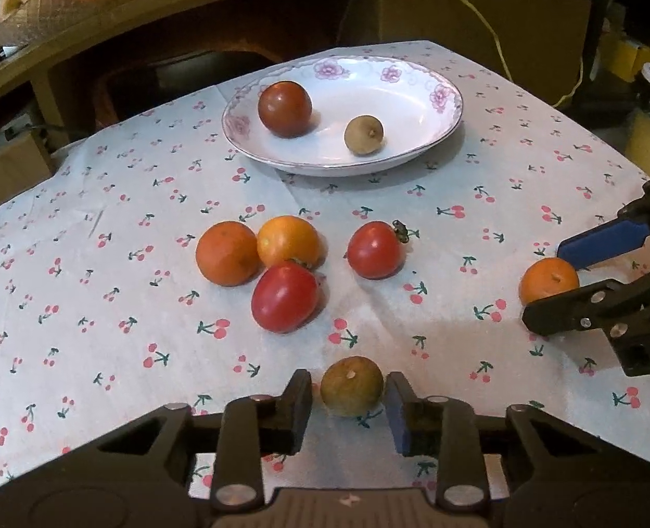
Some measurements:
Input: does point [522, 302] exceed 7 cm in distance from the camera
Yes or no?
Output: yes
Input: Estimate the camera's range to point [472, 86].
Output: roughly 34.6 cm
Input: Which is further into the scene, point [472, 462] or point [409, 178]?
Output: point [409, 178]
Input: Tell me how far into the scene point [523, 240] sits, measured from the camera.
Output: roughly 21.1 cm
